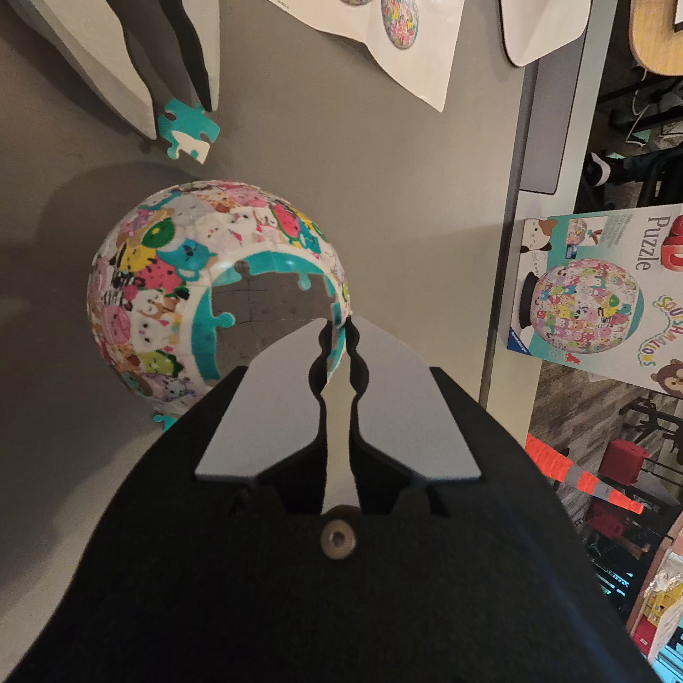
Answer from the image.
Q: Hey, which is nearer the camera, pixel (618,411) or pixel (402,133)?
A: Pixel (402,133).
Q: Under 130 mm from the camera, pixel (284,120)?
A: No.
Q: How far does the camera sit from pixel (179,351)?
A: About 105 mm.
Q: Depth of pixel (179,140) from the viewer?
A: About 158 mm.
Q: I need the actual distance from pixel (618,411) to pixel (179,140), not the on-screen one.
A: About 4562 mm.
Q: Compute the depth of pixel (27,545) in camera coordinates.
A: About 198 mm.
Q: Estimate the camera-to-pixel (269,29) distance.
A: About 196 mm.
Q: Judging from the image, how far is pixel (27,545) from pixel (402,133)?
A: About 438 mm.
